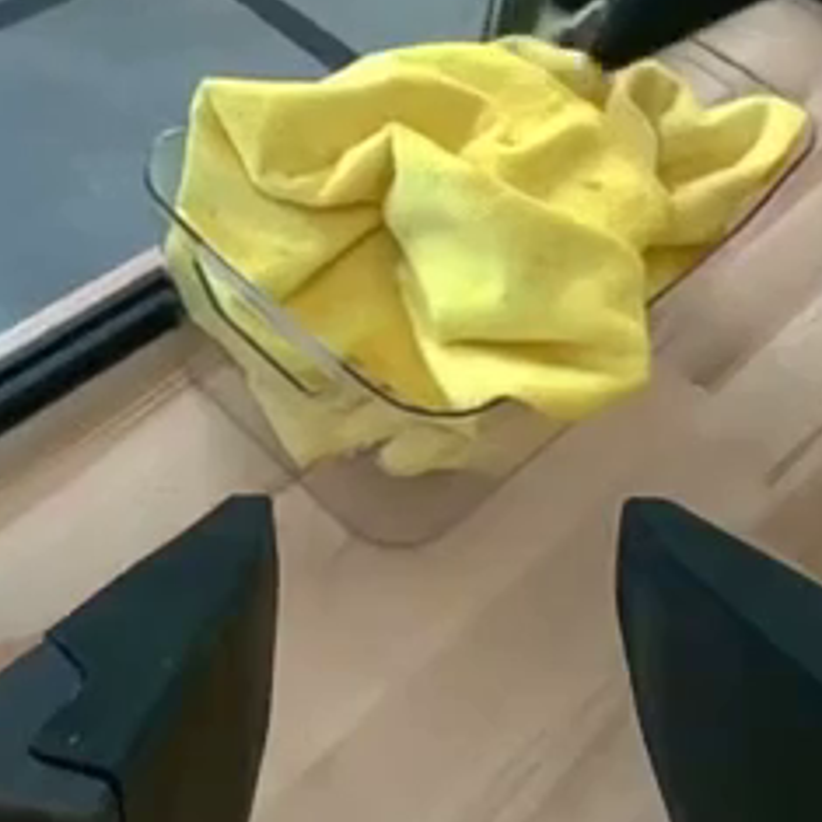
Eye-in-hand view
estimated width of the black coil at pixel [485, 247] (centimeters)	not in view
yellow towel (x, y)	[456, 211]
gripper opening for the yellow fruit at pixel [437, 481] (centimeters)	no yellow fruit in this image
